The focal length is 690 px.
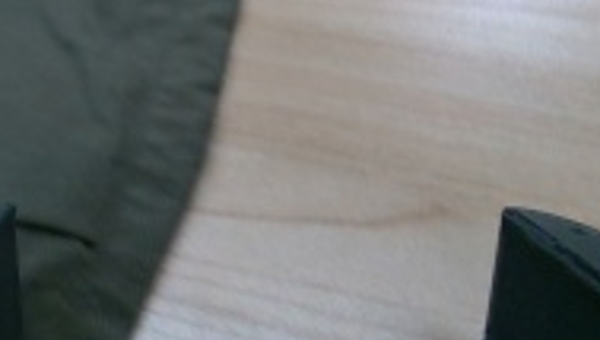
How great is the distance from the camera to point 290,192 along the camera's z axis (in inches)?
5.42

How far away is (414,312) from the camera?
4.94 inches

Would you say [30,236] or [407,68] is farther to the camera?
[407,68]

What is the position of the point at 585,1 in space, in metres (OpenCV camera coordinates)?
(0.062, -0.037, 0.164)

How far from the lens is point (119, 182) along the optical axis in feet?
0.445

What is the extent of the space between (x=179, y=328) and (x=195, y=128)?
0.043m

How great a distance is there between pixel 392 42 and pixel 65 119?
7.3cm

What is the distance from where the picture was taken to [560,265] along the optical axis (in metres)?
0.085

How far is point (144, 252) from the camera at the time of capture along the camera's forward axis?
0.425 ft

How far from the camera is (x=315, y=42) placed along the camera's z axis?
0.517ft

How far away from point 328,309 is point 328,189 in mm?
25

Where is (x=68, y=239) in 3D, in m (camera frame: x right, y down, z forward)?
(-0.044, 0.013, 0.126)

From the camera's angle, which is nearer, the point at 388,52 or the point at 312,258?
the point at 312,258

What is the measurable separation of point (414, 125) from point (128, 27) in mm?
66

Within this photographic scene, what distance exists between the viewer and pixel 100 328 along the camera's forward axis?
0.120 metres

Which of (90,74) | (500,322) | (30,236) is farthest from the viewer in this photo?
(90,74)

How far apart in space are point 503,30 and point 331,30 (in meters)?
0.037

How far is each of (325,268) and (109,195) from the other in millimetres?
45

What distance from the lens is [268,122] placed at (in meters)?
0.146

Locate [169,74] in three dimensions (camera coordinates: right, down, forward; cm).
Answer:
(-2.8, -2.1, 14.9)

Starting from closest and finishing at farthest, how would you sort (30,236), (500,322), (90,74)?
1. (500,322)
2. (30,236)
3. (90,74)

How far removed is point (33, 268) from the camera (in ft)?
0.387

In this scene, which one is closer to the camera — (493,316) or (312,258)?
(493,316)
